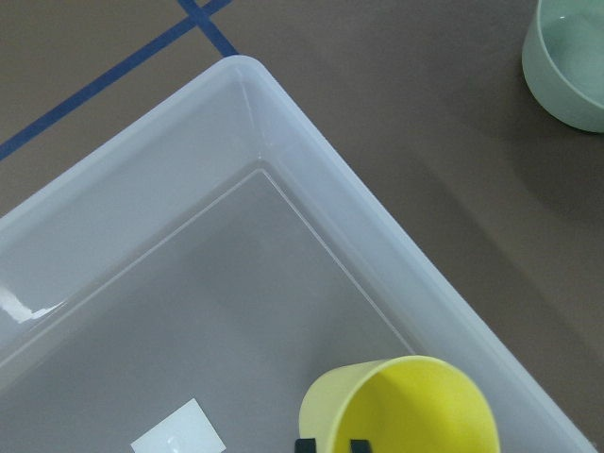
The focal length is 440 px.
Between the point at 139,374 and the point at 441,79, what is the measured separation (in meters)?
0.272

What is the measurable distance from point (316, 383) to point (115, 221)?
0.460ft

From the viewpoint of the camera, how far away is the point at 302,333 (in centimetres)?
26.6

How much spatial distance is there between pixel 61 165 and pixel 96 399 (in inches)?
5.95

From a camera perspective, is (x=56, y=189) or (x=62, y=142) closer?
(x=56, y=189)

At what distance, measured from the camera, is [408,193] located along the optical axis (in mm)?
285

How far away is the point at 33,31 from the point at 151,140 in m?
0.191

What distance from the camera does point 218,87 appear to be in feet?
0.668

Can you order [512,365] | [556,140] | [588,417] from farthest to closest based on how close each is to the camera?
[556,140]
[588,417]
[512,365]

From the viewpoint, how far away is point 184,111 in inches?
7.96

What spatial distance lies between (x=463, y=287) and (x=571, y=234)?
7.8 centimetres

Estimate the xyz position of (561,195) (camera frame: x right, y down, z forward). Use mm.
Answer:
(167, -21, 283)

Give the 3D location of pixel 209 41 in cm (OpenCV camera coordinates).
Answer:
(-6.5, -13.1, 30.7)

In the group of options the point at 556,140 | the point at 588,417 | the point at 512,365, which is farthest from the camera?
the point at 556,140

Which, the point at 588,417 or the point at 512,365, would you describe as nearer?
the point at 512,365

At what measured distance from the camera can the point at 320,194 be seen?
243 millimetres

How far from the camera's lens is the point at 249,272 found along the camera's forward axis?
27.4 cm

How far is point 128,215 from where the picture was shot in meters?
0.241

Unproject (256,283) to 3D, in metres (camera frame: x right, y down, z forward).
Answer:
(-0.029, 0.034, 0.272)

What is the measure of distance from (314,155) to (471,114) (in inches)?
5.89

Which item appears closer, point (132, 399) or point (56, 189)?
point (56, 189)

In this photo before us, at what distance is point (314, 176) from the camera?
0.227 metres

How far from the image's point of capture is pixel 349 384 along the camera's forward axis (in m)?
0.177
